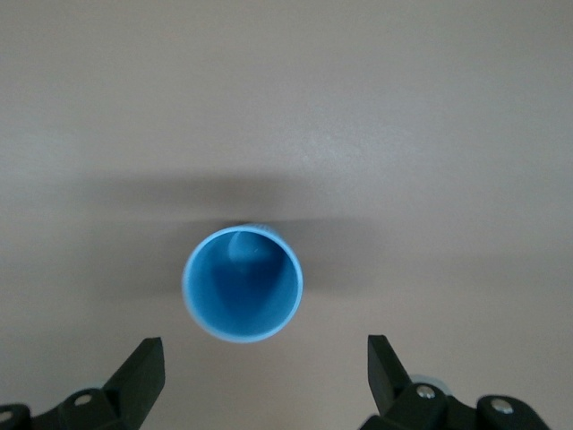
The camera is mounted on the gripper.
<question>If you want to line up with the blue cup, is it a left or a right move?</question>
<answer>left</answer>
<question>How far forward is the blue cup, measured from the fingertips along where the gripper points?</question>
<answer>16.9 centimetres</answer>
